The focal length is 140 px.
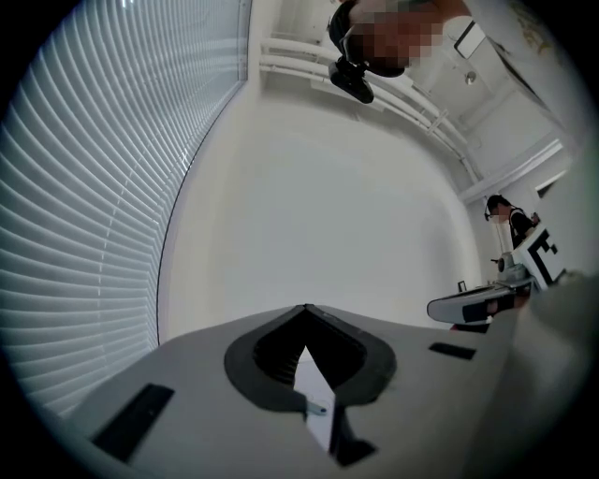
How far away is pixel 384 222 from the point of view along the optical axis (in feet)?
2.68

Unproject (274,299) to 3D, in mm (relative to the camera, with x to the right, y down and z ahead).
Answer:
(-113, 265, 581)

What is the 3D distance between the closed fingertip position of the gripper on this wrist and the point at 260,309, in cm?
54.5

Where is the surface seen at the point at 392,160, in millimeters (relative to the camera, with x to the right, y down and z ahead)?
(832, -716, 1052)

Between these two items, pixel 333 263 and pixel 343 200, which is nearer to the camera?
pixel 333 263

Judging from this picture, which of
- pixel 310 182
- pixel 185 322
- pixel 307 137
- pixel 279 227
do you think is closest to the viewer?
pixel 185 322

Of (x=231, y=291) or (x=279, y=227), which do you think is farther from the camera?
(x=279, y=227)

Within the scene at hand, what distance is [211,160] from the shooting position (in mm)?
498

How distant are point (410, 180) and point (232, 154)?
4.674ft

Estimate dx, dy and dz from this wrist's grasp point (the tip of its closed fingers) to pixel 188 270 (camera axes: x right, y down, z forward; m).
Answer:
(-0.399, 0.057, 0.301)

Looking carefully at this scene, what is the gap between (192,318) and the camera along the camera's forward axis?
40.1 centimetres

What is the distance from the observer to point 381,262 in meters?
0.73

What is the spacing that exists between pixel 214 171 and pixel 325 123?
1.04 m

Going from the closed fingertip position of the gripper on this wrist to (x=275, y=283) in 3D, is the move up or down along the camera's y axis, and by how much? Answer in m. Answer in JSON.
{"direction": "down", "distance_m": 0.145}

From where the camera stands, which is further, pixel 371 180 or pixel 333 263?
pixel 371 180

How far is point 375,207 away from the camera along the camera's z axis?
32.98 inches

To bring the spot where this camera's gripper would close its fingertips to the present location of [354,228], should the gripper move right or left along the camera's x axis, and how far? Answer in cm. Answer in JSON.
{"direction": "right", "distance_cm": 29.0}

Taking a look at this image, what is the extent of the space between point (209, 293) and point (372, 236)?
0.88 m

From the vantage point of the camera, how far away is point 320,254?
2.226 ft

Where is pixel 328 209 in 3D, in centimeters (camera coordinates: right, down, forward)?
(15.0, -16.6, 75.9)

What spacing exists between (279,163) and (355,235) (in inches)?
24.11

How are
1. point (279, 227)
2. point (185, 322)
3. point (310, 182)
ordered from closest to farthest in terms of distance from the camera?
point (185, 322)
point (279, 227)
point (310, 182)

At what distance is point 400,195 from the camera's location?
36.73 inches

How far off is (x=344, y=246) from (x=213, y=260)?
638 mm

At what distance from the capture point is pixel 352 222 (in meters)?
0.77

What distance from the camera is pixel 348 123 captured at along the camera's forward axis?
1.09 metres

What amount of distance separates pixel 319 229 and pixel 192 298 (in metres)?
0.63
